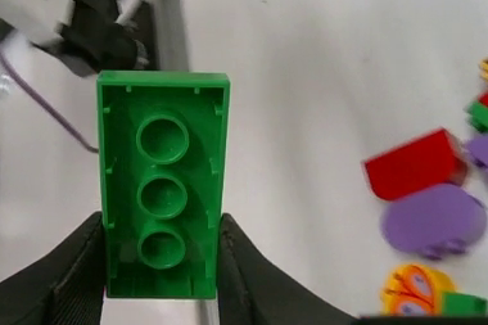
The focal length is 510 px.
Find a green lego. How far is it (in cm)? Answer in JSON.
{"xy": [159, 175], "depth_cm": 12.7}
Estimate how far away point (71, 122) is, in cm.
79.7
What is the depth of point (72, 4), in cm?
57.7
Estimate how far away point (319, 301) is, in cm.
8.7
